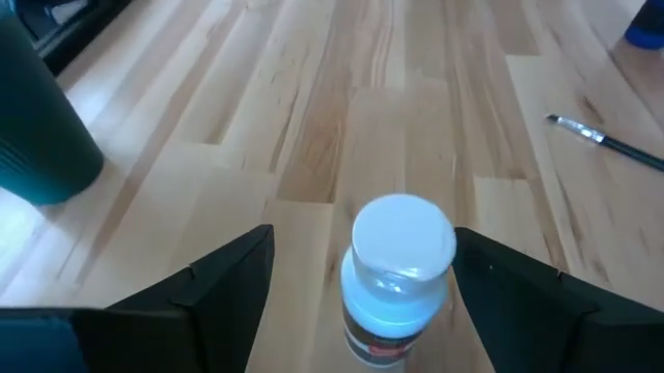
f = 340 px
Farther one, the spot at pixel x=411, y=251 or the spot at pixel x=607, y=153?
The spot at pixel x=607, y=153, it's more distant.

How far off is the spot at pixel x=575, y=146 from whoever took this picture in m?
Estimated at 0.232 m.

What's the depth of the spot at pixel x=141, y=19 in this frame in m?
It's roughly 0.372 m from the lens.

